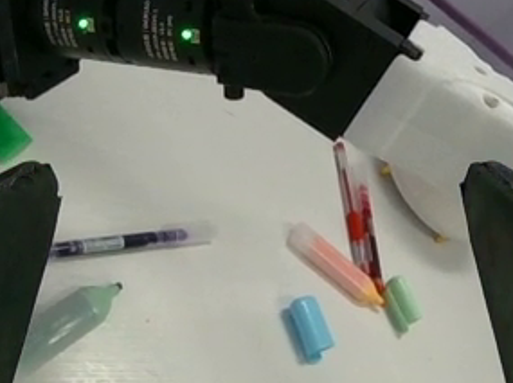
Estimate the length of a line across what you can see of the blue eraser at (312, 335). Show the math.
Real size ≈ 4.3 cm
Edges: (297, 298), (321, 356)
Size in pixels = √((321 − 297)² + (356 − 298)²) = 63 px
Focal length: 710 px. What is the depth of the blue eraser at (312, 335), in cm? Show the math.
Distance from the camera = focal length × real size / size in pixels = 710 × 4.3 / 63 = 48.5 cm
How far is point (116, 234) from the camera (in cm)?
45.3
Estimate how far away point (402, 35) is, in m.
0.337
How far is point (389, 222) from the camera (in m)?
0.686
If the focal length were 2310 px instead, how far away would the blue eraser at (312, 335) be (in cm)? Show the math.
Distance from the camera = focal length × real size / size in pixels = 2310 × 4.3 / 63 = 157.7 cm
